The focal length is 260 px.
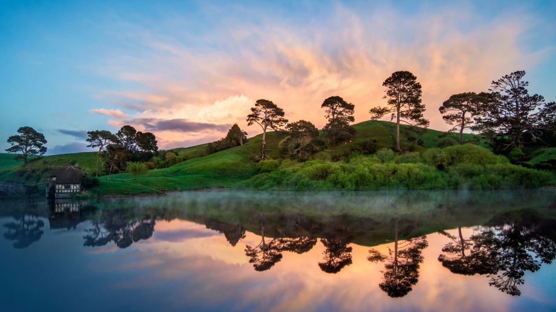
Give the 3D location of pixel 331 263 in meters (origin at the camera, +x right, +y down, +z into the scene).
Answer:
(1.65, 3.37, 8.28)

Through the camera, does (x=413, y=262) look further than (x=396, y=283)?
Yes

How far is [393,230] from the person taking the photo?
12422 mm

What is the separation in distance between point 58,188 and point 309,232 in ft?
111

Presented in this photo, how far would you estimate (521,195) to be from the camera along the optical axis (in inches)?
1049

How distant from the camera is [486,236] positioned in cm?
1129

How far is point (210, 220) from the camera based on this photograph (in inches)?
641

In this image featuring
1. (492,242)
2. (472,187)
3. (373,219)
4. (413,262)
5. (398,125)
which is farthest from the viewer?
(398,125)

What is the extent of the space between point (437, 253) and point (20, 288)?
12.2 m

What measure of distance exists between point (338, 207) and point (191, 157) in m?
62.2

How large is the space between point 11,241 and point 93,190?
24.0 metres

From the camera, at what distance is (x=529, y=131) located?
159 ft

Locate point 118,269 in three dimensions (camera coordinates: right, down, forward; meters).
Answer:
(-4.82, 3.43, 7.70)

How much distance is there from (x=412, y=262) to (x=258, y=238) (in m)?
6.06

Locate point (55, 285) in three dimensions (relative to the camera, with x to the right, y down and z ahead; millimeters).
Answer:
(-5765, 3356, 6528)

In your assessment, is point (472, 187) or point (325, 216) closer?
point (325, 216)

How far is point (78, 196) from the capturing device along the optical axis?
1205 inches

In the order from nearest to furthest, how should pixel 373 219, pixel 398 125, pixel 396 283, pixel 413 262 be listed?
pixel 396 283 < pixel 413 262 < pixel 373 219 < pixel 398 125

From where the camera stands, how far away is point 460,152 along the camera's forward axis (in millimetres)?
39090

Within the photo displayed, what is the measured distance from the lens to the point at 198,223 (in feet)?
50.9

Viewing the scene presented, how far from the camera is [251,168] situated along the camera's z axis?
56567mm

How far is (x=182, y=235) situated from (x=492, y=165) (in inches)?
1613

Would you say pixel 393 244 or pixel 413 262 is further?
pixel 393 244
